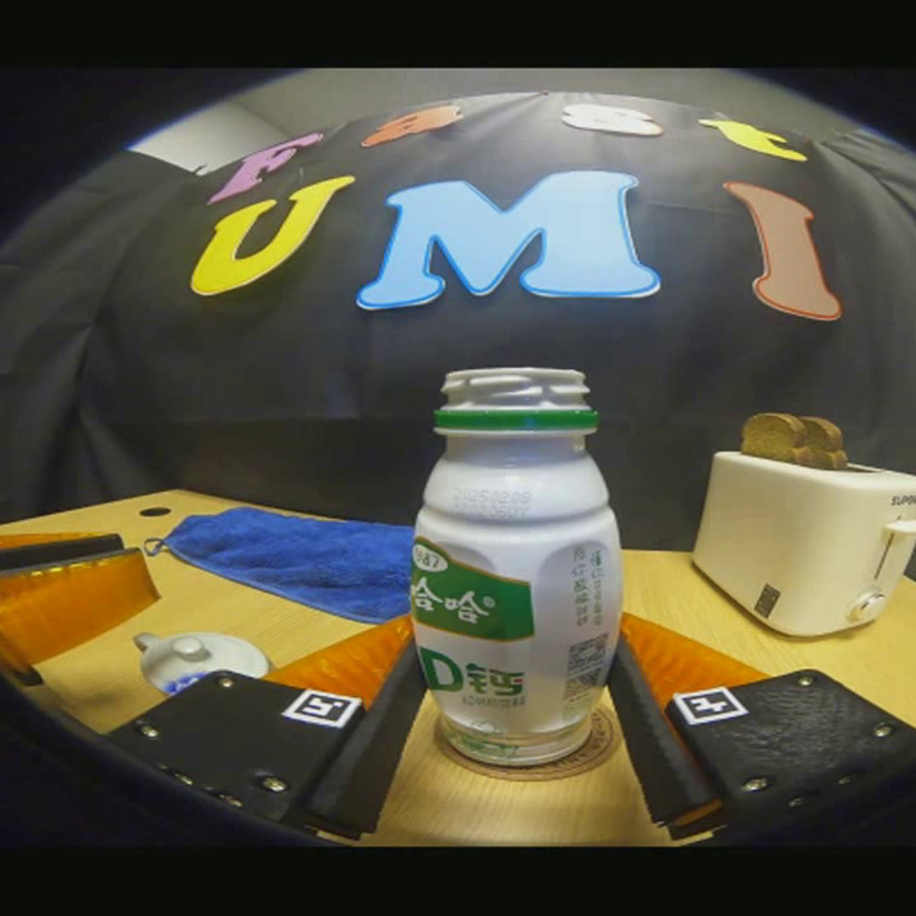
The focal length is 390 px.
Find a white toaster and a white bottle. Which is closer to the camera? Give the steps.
White toaster: at (808, 532), depth ≈ 19.6 cm
White bottle: at (519, 561), depth ≈ 8.6 cm
Comparison: 8.6 < 19.6
Answer: white bottle
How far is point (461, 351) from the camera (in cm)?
41.3
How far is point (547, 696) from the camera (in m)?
0.098
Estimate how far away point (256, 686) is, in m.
0.068
